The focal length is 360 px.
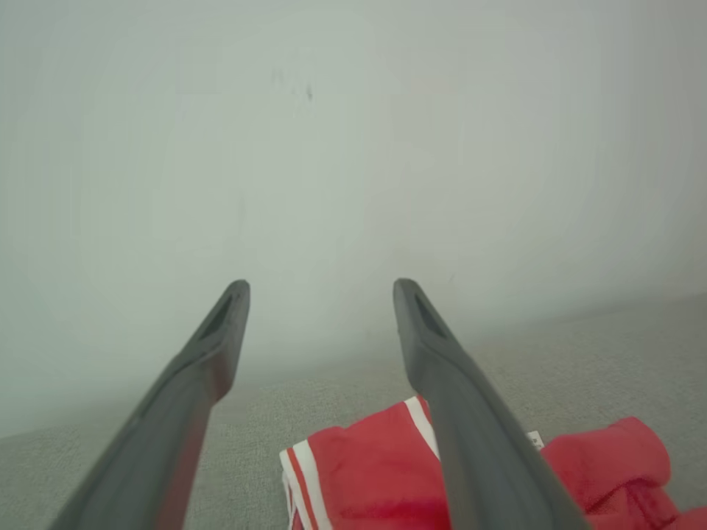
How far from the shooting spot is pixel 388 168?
428mm

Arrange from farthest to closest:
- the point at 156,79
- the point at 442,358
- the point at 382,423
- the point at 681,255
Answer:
the point at 681,255 → the point at 156,79 → the point at 382,423 → the point at 442,358

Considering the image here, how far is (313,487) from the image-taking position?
18.0 cm

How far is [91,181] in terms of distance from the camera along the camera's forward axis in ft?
1.12

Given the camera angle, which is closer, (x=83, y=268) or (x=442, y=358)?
(x=442, y=358)

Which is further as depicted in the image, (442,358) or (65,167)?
(65,167)

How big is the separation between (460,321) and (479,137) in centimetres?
25.9

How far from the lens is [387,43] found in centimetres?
37.8

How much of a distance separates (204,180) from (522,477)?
1.280 feet

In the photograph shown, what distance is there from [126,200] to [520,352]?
460 mm

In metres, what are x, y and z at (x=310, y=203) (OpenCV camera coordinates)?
(-0.050, -0.072, 0.417)

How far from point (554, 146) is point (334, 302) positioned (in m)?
0.35

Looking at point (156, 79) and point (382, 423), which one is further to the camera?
point (156, 79)

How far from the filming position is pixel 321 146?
397mm

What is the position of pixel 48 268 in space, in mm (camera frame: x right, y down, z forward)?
(-337, 3, 356)

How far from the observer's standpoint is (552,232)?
53.2 centimetres

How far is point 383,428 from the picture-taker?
0.21 meters

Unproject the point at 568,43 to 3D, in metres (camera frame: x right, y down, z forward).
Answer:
(0.248, -0.257, 0.433)

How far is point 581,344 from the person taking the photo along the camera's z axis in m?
0.42

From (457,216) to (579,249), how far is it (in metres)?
0.22

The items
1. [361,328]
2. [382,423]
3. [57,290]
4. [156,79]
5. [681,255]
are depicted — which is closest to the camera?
[382,423]

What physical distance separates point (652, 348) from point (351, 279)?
349mm

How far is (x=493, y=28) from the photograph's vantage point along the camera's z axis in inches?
15.89
